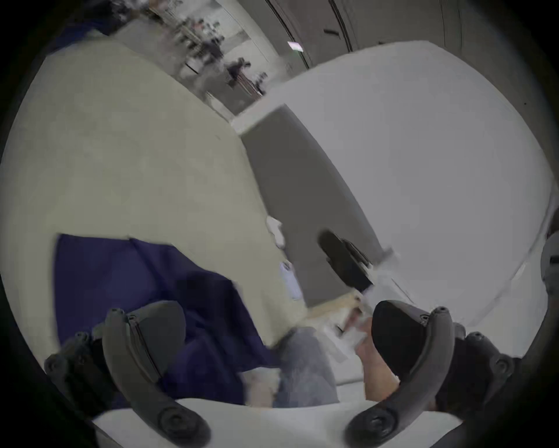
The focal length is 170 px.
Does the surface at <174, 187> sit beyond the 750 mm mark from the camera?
no
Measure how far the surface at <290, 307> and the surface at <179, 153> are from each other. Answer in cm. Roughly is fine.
62 cm
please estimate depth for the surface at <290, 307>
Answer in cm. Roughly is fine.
54 cm
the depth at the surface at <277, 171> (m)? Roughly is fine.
0.85 m
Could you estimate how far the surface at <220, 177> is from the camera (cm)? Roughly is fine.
57 cm
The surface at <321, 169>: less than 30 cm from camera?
no
